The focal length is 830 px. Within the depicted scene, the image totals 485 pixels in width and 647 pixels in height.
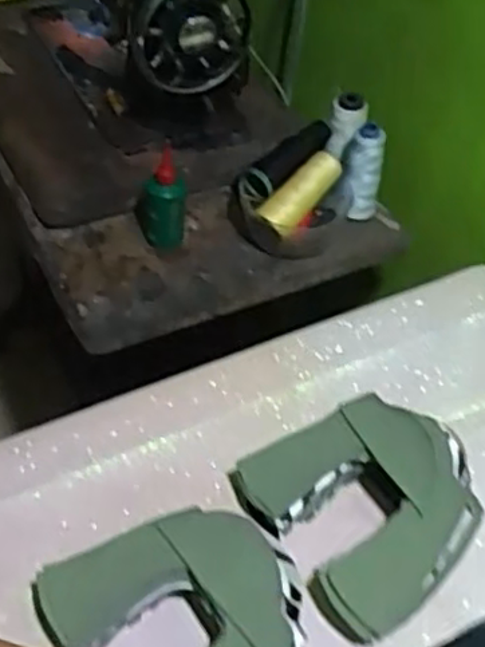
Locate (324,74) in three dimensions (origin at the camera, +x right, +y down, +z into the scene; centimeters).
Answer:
(11.6, -35.2, 114.8)

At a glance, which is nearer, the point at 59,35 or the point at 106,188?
the point at 106,188

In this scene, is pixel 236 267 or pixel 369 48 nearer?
pixel 236 267

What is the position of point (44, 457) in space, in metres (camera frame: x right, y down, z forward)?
(-0.160, 0.108, 0.681)

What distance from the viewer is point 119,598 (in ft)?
1.94

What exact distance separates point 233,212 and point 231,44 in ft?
0.61

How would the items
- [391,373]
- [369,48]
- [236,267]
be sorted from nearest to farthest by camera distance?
[391,373]
[236,267]
[369,48]

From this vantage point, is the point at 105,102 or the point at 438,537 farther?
the point at 105,102

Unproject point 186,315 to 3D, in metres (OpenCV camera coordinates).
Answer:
(-0.056, -0.008, 0.834)

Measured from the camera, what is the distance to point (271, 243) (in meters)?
0.88

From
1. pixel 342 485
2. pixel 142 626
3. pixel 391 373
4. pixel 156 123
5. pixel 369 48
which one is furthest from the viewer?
pixel 369 48

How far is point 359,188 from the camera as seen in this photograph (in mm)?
903

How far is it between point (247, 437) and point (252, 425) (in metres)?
0.01

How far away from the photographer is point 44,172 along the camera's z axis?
0.93 m

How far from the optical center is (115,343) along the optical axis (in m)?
0.80

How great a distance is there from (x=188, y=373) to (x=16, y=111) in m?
0.44

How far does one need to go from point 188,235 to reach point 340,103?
224 mm

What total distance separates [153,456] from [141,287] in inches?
8.45

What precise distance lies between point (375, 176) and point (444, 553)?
43.3 centimetres

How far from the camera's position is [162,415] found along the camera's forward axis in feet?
2.35

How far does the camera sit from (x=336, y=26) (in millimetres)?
1048

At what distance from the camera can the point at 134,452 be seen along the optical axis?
695 mm

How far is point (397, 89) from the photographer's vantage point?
1.11m
